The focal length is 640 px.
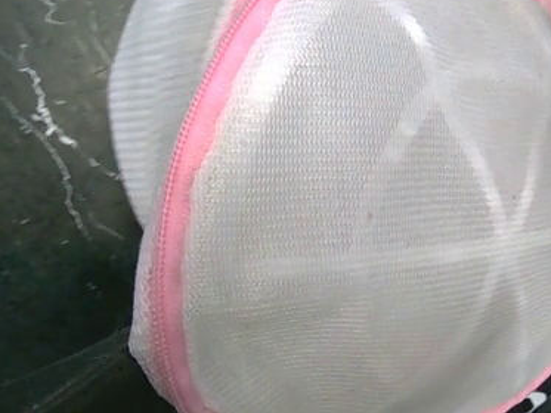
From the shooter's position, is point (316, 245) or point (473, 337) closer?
point (316, 245)

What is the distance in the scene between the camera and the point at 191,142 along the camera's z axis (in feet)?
0.377

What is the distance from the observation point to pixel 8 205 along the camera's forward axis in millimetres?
224

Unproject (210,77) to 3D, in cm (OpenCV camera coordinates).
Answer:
(-1.1, -2.3, 11.9)

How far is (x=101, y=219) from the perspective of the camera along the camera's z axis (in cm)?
22.8

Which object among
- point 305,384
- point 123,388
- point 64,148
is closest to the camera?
point 123,388

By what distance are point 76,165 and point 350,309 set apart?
0.419 ft

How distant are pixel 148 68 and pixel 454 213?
83mm

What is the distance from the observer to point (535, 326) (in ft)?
0.541

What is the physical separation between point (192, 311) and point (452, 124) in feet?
0.228

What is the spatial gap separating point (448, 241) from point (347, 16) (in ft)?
0.175

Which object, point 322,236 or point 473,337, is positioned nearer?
point 322,236

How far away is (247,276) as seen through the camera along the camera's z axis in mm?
121

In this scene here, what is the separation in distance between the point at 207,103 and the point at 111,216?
12.1 centimetres

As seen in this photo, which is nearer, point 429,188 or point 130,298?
point 429,188

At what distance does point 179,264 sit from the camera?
0.115 meters

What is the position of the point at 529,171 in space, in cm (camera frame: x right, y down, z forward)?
(6.4, -0.9, 15.3)

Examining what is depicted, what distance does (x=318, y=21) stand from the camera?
128 millimetres

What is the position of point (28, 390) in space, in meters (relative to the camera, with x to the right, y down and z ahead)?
(-0.035, 0.027, 0.099)

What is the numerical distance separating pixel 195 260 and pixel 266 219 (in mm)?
15

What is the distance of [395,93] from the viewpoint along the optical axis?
133 millimetres

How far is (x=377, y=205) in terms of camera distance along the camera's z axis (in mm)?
132

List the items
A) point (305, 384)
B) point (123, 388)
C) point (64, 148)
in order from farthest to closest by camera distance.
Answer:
1. point (64, 148)
2. point (305, 384)
3. point (123, 388)
